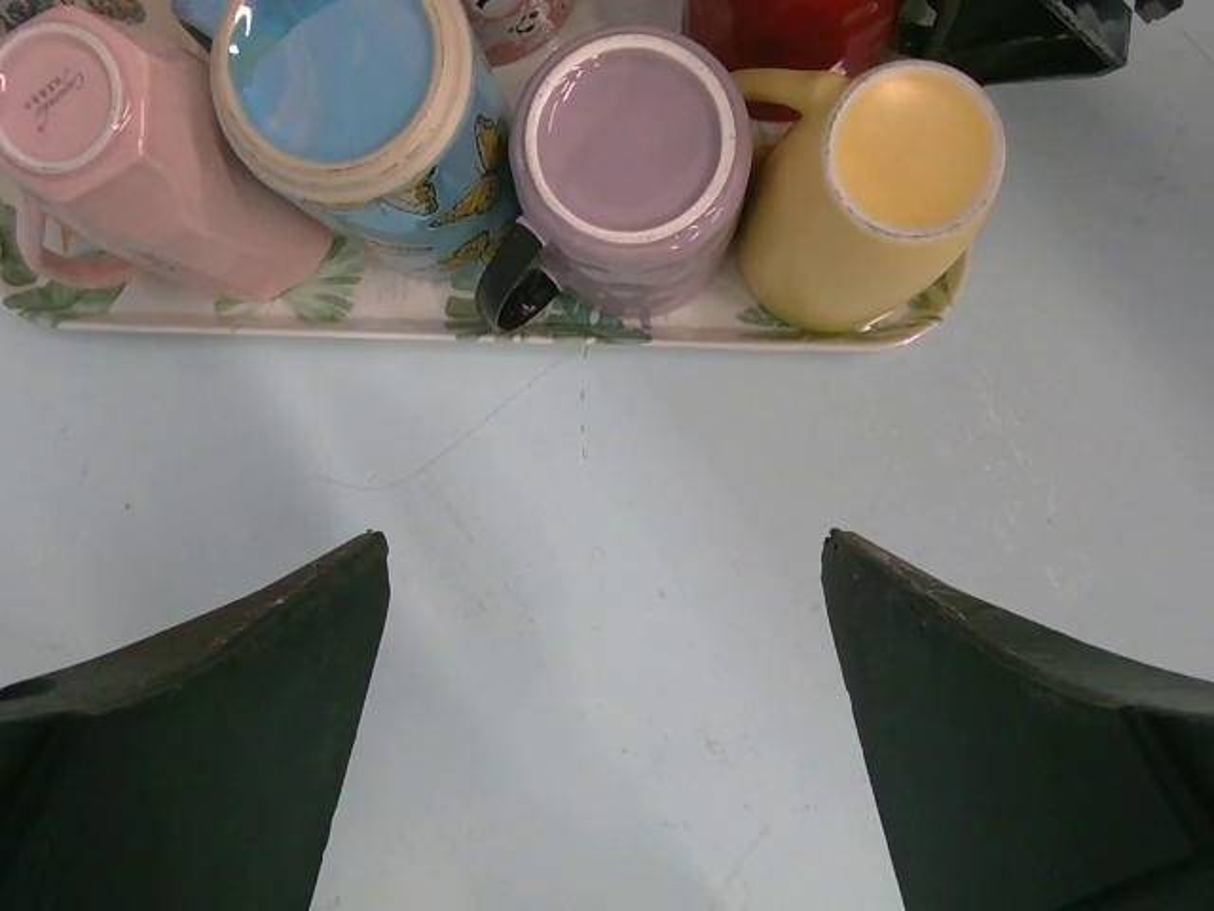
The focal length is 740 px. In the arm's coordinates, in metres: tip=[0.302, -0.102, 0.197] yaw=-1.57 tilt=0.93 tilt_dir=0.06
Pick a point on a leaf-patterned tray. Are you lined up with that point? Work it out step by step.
Leaf-patterned tray: at (378, 314)
Spot straight below the gripper: (640, 520)
Gap right in the image ≈ -0.119 m
Gap up in the image ≈ 0.095 m
Image right, in the arm's axes = (cos(yaw), sin(yaw)) = (cos(-1.57), sin(-1.57)) = (0.001, -1.000)
Image up, in the arm's axes = (-sin(yaw), cos(yaw)) = (1.000, 0.001)
Move = gap right × image right + gap up × image up = -0.119 × (0.001, -1.000) + 0.095 × (1.000, 0.001) = (0.095, 0.119) m
New position = tip + move = (0.302, -0.102) + (0.095, 0.119) = (0.397, 0.017) m
Length of the move = √(0.095² + 0.119²) = 0.152 m
Lined up (within 0.02 m)? 0.152 ≥ 0.02, so no
